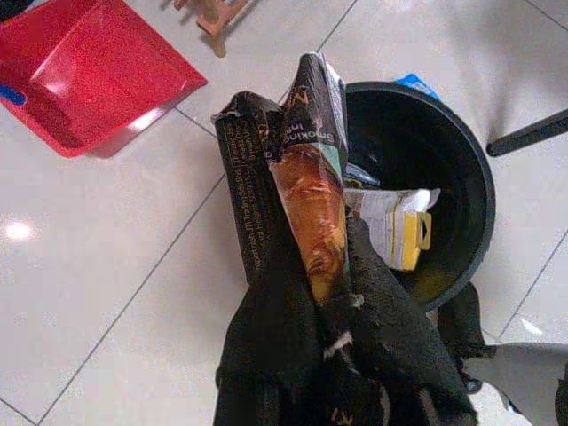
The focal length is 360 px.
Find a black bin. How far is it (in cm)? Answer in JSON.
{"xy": [409, 141], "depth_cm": 47.0}
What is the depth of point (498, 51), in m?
0.65
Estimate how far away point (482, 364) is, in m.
0.52
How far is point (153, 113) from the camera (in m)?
0.59
